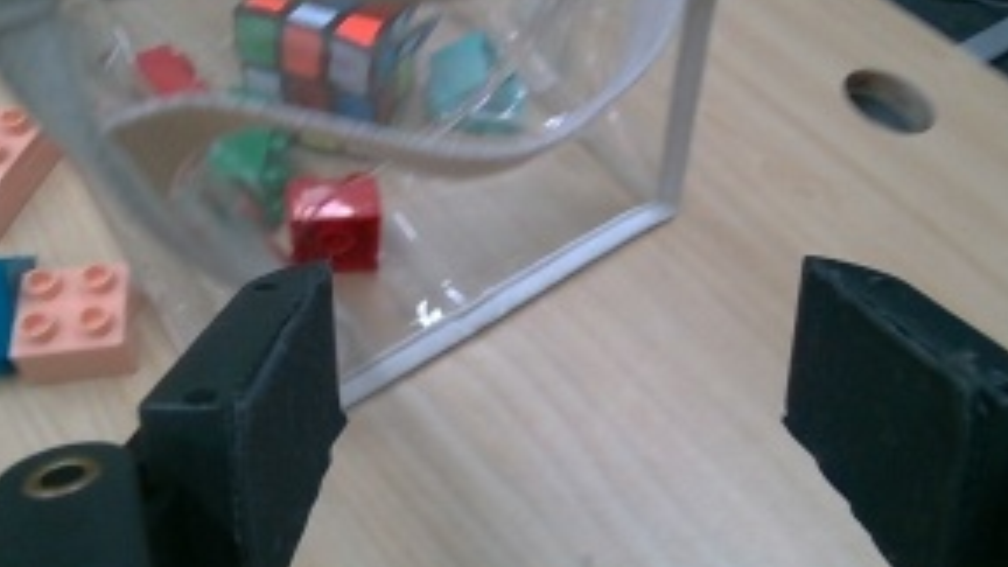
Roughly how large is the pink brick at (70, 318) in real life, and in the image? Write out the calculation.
Physical size: about 3.4 cm
Edge pixels: (65, 271), (77, 375)
Size in pixels = sqrt((77 - 65)^2 + (375 - 271)^2) = 105 px
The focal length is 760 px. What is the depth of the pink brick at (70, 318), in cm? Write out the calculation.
Distance from the camera = focal length * physical size / size in pixels = 760 * 3.4 / 105 = 24.6 cm
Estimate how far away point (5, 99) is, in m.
0.306
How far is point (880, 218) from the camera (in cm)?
34.6
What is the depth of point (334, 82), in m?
0.283
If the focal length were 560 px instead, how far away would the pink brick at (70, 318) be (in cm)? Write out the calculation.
Distance from the camera = focal length * physical size / size in pixels = 560 * 3.4 / 105 = 18.1 cm
